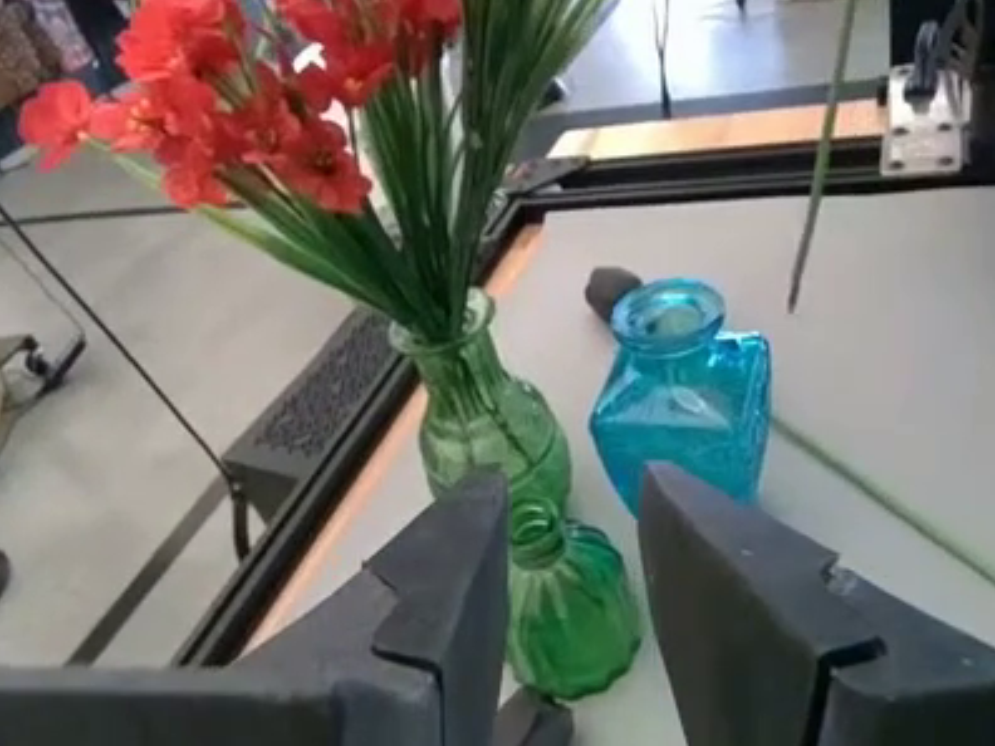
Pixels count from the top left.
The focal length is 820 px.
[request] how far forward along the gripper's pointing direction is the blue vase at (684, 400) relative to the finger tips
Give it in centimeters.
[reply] about 22 centimeters
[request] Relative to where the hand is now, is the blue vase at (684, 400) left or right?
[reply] right
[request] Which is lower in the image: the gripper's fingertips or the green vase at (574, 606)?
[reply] the green vase at (574, 606)
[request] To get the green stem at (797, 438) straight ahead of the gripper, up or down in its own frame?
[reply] down
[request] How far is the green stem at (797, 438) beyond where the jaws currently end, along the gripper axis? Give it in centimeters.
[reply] about 30 centimeters
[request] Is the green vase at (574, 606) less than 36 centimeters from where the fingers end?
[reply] yep
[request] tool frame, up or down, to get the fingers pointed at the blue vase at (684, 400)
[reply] down
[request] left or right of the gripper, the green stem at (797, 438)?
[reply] right
